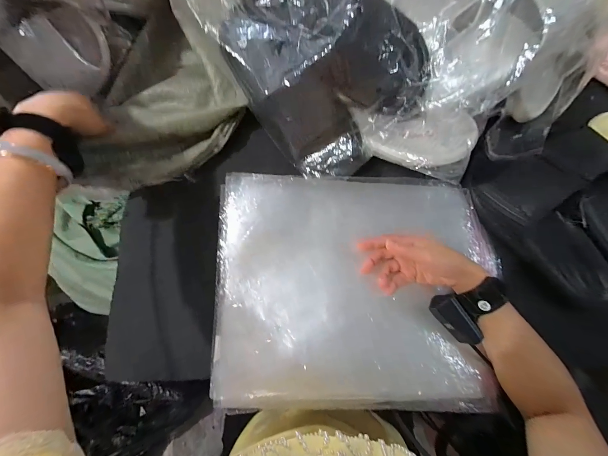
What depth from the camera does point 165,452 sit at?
102.9 centimetres

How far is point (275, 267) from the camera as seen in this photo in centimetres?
38.2

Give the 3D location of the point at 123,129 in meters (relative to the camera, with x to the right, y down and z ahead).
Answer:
(-0.266, -0.146, 0.392)

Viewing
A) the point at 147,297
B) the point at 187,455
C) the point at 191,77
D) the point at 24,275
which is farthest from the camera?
the point at 187,455

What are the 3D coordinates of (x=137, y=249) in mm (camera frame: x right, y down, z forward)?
(-253, 33, 404)

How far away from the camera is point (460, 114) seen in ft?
1.16

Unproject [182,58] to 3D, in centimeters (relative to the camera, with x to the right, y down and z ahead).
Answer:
(-23.2, -32.5, 50.7)

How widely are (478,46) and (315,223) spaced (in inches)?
11.91

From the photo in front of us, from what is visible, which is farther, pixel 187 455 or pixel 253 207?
pixel 187 455

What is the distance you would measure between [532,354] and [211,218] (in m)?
0.48

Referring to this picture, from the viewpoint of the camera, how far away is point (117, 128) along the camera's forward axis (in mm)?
389

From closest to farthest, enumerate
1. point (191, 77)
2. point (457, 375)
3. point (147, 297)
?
point (457, 375) → point (147, 297) → point (191, 77)

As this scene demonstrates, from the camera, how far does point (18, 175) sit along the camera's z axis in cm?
23.1

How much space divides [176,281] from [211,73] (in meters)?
0.33

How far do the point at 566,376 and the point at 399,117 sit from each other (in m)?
0.38

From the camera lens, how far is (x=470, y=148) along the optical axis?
345 millimetres

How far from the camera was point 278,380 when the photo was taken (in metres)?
0.34

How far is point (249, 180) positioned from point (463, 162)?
0.929 feet

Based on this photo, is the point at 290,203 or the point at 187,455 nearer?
the point at 290,203

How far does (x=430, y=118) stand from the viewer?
0.35 meters

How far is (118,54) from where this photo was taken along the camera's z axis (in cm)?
44.1

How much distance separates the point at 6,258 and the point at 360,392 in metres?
0.38

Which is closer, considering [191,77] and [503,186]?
[503,186]
